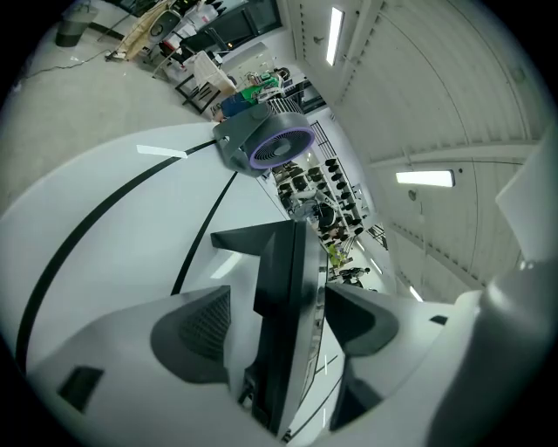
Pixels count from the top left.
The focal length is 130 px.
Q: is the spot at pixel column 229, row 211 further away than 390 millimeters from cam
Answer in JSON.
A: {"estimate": false}
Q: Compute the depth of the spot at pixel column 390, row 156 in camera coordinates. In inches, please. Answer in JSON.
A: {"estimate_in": 77.7}
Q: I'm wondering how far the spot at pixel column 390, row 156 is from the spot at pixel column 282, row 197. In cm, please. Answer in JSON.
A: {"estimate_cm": 238.8}
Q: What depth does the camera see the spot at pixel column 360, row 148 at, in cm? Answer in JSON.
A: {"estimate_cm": 270.1}
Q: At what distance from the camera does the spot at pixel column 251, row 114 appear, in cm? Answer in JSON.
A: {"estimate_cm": 17.0}
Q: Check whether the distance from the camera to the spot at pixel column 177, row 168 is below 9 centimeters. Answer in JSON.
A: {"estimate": false}
